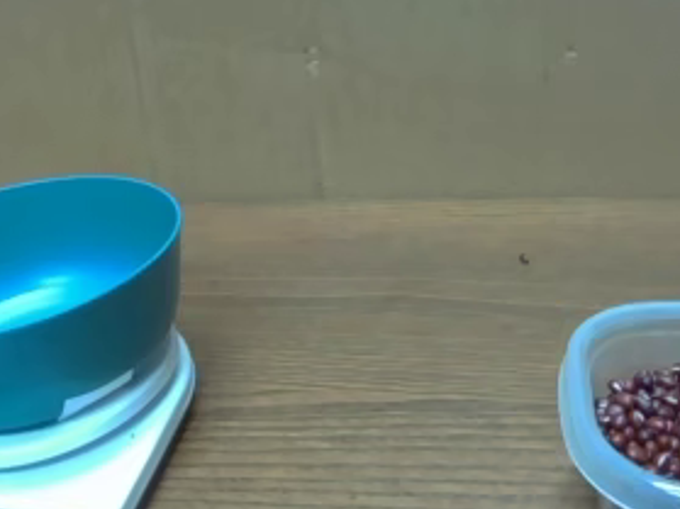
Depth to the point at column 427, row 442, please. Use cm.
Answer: About 38.2 cm
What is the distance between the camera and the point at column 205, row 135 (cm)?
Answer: About 65.1 cm
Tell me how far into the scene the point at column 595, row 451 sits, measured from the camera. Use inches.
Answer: About 10.4 in
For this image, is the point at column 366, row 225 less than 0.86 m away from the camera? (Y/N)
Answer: Y
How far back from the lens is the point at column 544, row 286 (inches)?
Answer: About 19.6 in
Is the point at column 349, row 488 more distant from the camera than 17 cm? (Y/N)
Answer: Y
